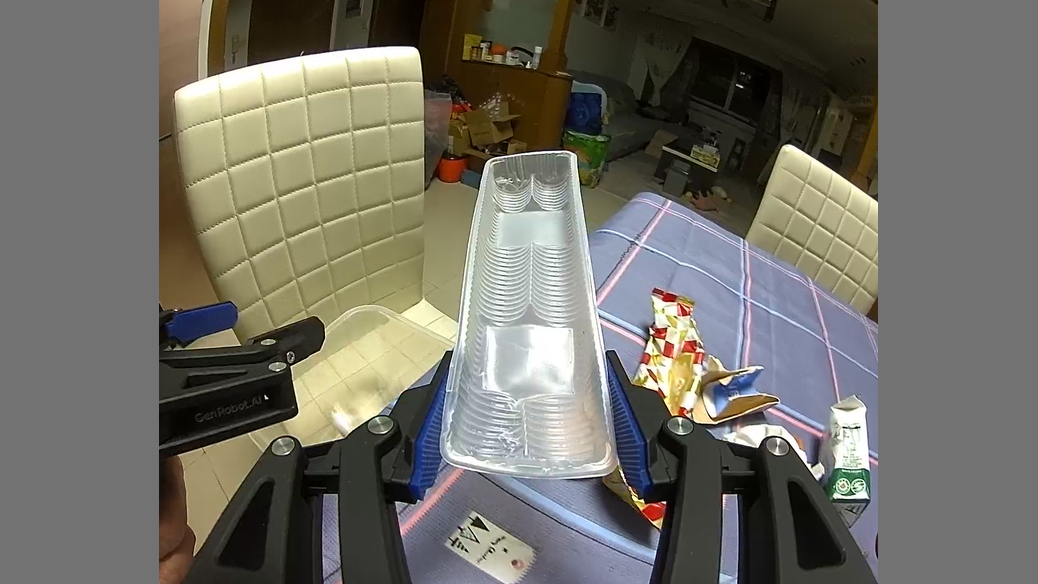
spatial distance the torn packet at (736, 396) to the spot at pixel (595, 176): 2673 mm.
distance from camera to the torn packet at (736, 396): 216 mm.
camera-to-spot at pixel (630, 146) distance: 3613 mm.
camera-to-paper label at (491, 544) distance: 144 mm.
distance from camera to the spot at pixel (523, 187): 202 mm.
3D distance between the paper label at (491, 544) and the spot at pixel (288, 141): 482 mm.
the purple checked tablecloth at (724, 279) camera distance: 390 mm.
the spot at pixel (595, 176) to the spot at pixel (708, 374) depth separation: 2416 mm.
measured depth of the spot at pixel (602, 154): 2532 mm.
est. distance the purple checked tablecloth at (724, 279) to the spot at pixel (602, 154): 2435 mm.
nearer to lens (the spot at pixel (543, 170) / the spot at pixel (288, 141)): The spot at pixel (543, 170).
